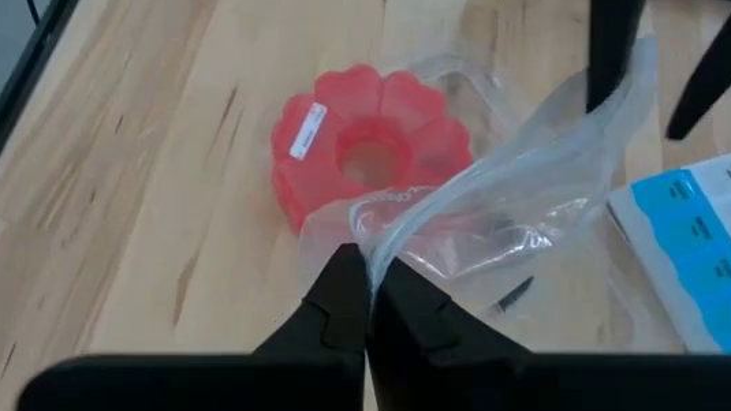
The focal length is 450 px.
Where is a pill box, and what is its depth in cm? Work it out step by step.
Location: (696, 246)
Opposite edges: (683, 167), (683, 343)
Size in pixels = 343 − 167 = 176 px
Real size ≈ 11.3 cm
Distance from the camera = focal length × real size / size in pixels = 450 × 11.3 / 176 = 28.9 cm
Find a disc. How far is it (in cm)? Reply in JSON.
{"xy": [360, 149], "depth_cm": 29.3}
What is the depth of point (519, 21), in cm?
36.2
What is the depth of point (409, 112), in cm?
28.1
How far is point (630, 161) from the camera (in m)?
0.33
